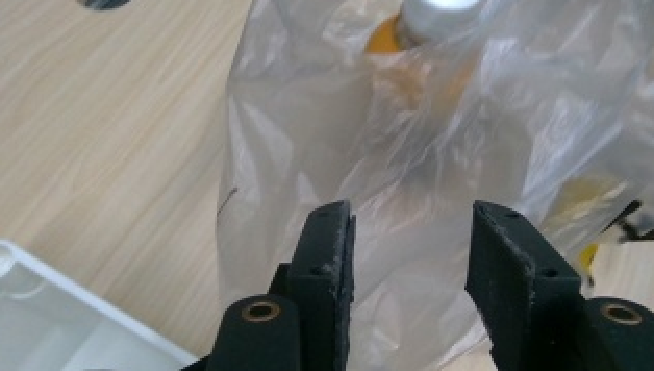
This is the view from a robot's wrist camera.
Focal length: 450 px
(1) For this image, is the surface at (563, 271) less than 3.2 cm away from the camera?
Solution: No
(2) Work out how far the surface at (323, 244) is from the camera's viewpoint.
Solution: 8.4 cm
(3) Is the surface at (34, 188) more than 59 cm from where the picture was taken?
Solution: No
(4) Okay, the surface at (19, 228) versus the surface at (430, 42): which one's closer to the camera?
Solution: The surface at (430, 42)
(5) Is the camera more than 4.8 cm away from the surface at (498, 267)?
Solution: Yes
(6) Please estimate how far the surface at (34, 188) lies from the surface at (498, 267).
Solution: 32.8 cm
(7) Guess how far the surface at (432, 9) is from the lens.
Solution: 17.4 cm
(8) How far do you reckon the surface at (19, 228) is from the surface at (432, 9)?
Solution: 28.9 cm
